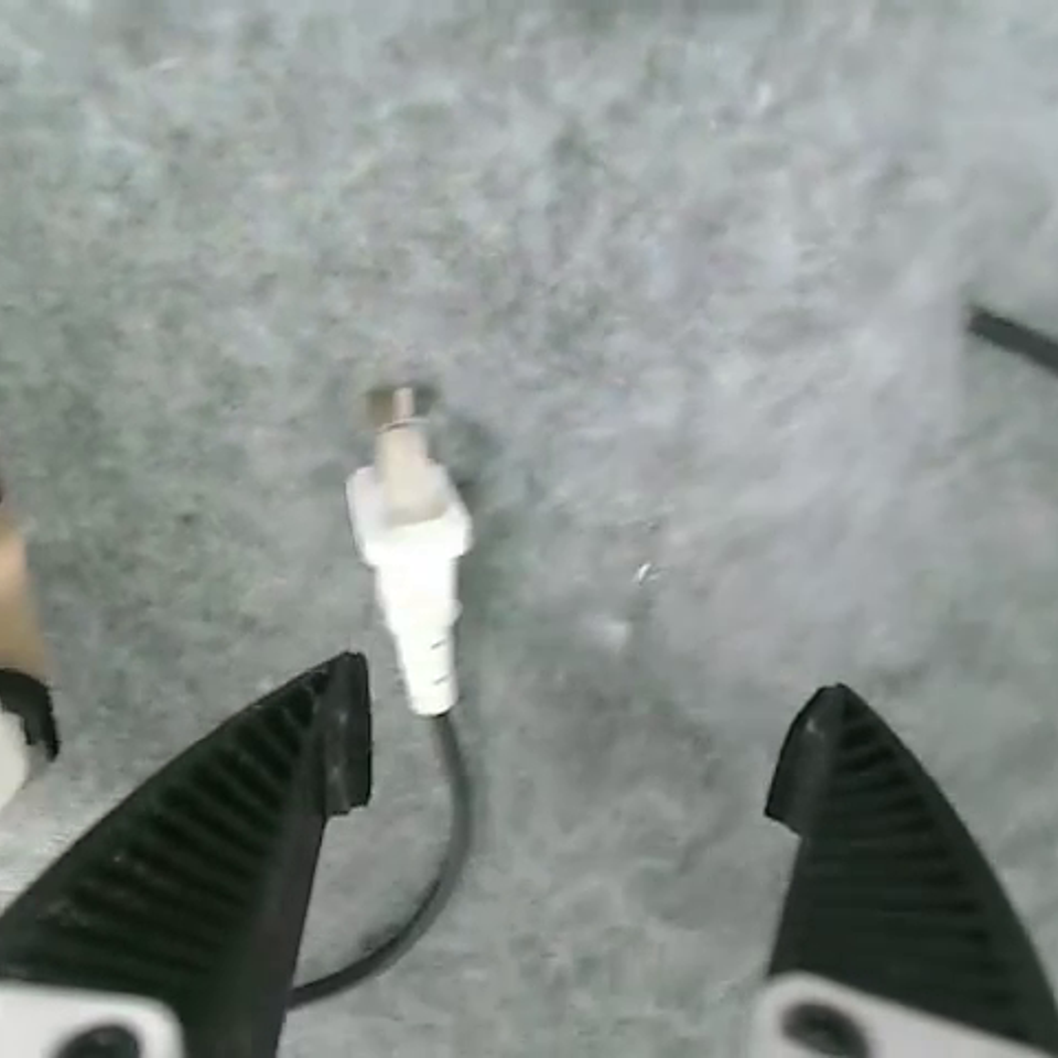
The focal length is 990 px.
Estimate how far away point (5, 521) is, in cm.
17.5
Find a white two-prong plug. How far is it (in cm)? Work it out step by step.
Position in the image: (411, 519)
Edges: (371, 566), (470, 533)
Span in pixels = √((470 − 371)² + (566 − 533)²) = 104 px
Real span ≈ 1.6 cm
Depth = focal length × real span ÷ span in pixels = 990 × 1.6 ÷ 104 = 15.2 cm
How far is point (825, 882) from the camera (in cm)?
9.0
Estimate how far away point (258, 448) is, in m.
0.157
